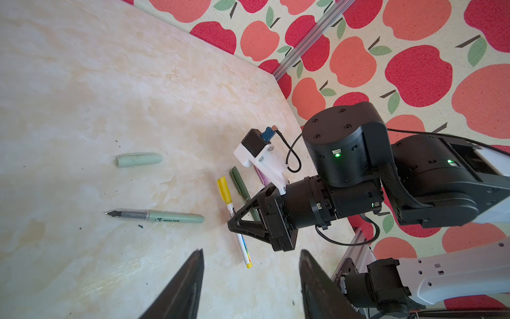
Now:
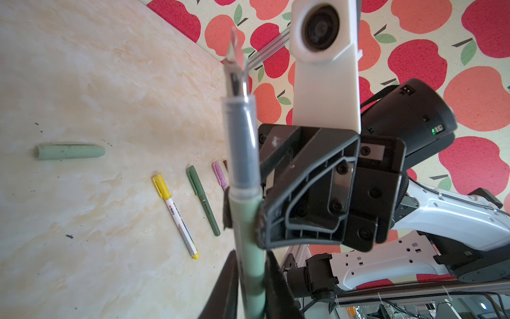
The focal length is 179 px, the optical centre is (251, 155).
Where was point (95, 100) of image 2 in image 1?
[154, 118]
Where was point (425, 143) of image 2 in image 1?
moved
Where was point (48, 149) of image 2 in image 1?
[124, 159]
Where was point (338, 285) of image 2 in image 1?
[411, 298]
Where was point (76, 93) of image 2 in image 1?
[140, 114]
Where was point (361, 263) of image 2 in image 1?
[441, 272]
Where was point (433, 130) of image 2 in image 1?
moved
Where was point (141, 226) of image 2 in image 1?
[193, 221]
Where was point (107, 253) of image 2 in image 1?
[167, 242]
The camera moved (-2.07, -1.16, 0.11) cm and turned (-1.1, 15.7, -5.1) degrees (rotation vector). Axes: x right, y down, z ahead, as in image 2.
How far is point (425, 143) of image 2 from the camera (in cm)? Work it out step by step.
Match in image 1: it moved, so can't triangulate
Depth ≈ 15.5 cm
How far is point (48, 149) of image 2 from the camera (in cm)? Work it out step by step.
Match in image 1: (124, 159)
Lens distortion: small
With the camera's turn undone = (124, 159) rotated by (1.1, -15.7, 5.1) degrees = (30, 139)
Parallax in x = 30 − 48 = -18 px
Pixels from centre = 30 − 251 = -221 px
Depth = (focal length × move right − pixels from centre × move ahead) / parallax = (179 × (-2.07) − (-221) × 0.11) / (-18) = (-370.53 − (-24.31)) / (-18) = -346.22 / (-18) = 19.2 cm
